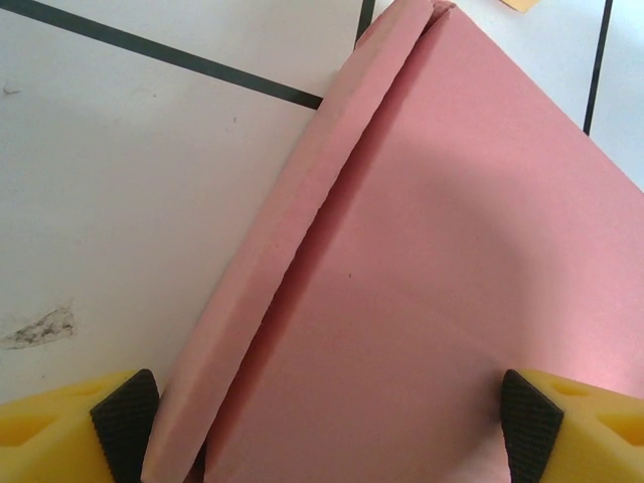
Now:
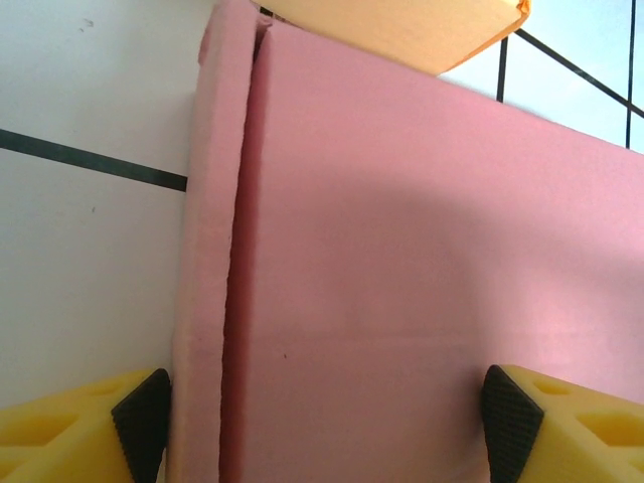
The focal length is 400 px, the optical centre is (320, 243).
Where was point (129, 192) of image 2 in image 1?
[267, 107]
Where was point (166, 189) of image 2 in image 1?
[299, 106]
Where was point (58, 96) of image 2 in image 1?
[209, 15]
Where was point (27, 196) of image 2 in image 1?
[186, 107]
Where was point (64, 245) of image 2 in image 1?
[216, 153]
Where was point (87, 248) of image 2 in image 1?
[233, 156]
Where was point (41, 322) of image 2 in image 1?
[199, 220]
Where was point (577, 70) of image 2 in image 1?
out of view
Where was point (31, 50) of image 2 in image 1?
out of view
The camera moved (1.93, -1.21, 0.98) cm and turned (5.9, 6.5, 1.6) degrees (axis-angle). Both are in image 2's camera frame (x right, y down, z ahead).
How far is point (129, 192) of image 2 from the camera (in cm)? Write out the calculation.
In image 1: (267, 107)
Lens distortion: small
Corrected for the turn = (267, 107) rotated by (-5.9, -6.5, -1.6) degrees = (219, 151)
Parallax in x = 219 - 129 = 90 px
Pixels from centre = 219 - 320 = -101 px
Depth = (focal length × move right - pixels from centre × move ahead) / parallax = (400 × 1.93 - (-101) × 0.98) / 90 = (772 - (-98.98)) / 90 = 870.98 / 90 = 9.7 cm
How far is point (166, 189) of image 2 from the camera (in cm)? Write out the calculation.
In image 1: (299, 106)
Lens distortion: small
Corrected for the turn = (299, 106) rotated by (-5.9, -6.5, -1.6) degrees = (251, 150)
Parallax in x = 251 - 166 = 85 px
Pixels from centre = 251 - 320 = -69 px
Depth = (focal length × move right - pixels from centre × move ahead) / parallax = (400 × 1.93 - (-69) × 0.98) / 85 = (772 - (-67.62)) / 85 = 839.62 / 85 = 9.9 cm
